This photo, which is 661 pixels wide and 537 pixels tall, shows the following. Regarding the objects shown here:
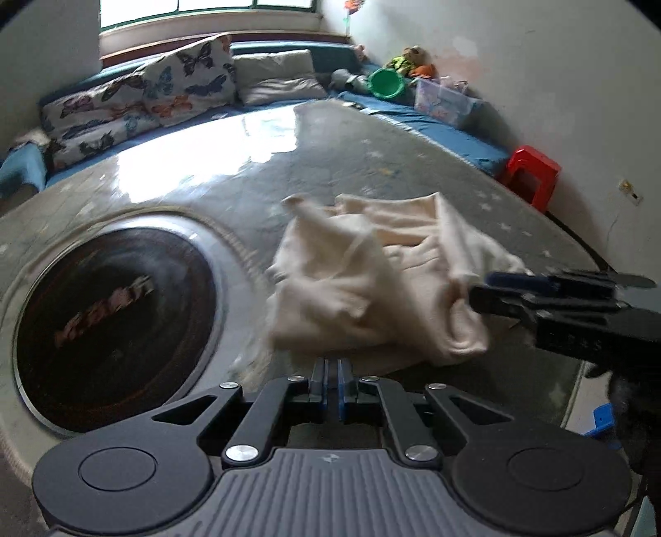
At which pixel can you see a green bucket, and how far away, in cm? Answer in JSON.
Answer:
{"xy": [386, 82], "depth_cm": 183.2}

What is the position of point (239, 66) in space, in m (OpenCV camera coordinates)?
(-0.575, -1.390, 1.461)

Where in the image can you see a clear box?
(444,101)

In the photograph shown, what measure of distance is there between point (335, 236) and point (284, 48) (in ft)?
7.364

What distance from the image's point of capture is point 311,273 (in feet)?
0.691

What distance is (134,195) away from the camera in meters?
0.324

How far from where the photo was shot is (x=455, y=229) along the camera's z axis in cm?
26.2

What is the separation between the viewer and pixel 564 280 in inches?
7.04

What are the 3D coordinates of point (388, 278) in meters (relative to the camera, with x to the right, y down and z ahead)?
(0.034, -0.009, 0.191)

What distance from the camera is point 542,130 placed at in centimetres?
144.4

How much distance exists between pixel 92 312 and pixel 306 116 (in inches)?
20.99

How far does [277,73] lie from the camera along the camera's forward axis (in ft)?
5.275

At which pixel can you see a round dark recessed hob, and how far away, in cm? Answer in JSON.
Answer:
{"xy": [111, 314], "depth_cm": 21.8}

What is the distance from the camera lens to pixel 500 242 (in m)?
0.358

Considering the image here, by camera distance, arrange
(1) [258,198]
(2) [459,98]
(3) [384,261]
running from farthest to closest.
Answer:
(2) [459,98], (1) [258,198], (3) [384,261]

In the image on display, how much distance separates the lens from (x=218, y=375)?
0.199m

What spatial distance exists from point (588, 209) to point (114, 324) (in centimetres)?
227.5

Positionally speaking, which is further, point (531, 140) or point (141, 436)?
point (531, 140)

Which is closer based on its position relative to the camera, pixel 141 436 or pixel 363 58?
pixel 141 436

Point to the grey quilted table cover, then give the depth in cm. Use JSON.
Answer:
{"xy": [256, 193], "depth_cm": 34.7}

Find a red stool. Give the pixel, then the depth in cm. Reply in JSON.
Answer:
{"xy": [532, 173], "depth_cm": 141.2}

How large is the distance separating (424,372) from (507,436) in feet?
0.542

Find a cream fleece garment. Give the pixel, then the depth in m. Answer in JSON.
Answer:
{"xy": [383, 280], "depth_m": 0.190}
